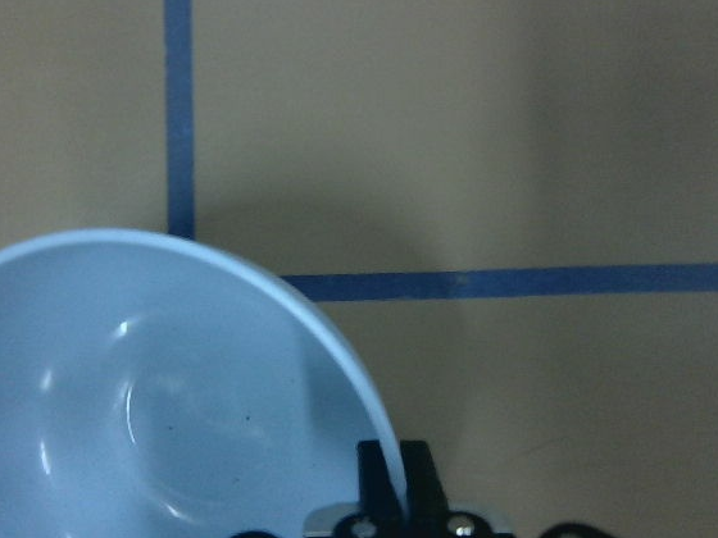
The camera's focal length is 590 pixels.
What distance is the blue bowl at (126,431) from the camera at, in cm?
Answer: 18.9 cm
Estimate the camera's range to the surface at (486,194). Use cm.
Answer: 21.3 cm
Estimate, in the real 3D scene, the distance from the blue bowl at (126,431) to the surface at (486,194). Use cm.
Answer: 14.6 cm
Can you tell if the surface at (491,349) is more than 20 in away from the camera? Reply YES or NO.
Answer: NO
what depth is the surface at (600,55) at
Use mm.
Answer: 209 mm
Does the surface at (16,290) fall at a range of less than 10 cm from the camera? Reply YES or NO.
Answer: NO
